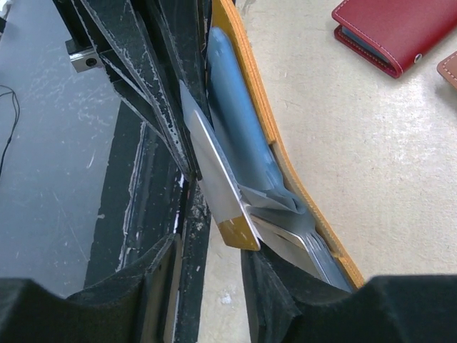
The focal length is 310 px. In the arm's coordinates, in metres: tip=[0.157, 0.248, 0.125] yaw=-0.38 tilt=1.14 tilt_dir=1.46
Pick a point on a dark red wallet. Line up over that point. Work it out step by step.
Dark red wallet: at (390, 30)
Going straight down, the gripper lands at: (284, 262)
Gap right in the image ≈ 0.102 m
Gap up in the image ≈ 0.158 m
Image right, in the arm's axes = (cos(yaw), sin(yaw)) = (cos(-0.38), sin(-0.38)) = (0.929, -0.371)
Image up, in the arm's axes = (-sin(yaw), cos(yaw)) = (0.371, 0.929)
Move = gap right × image right + gap up × image up = 0.102 × (0.929, -0.371) + 0.158 × (0.371, 0.929) = (0.153, 0.109) m
Target = tip + move = (0.157, 0.248) + (0.153, 0.109) = (0.310, 0.357) m
Length of the move = √(0.153² + 0.109²) = 0.188 m
Lined up before moving (within 0.02 m)? 0.188 ≥ 0.02, so no
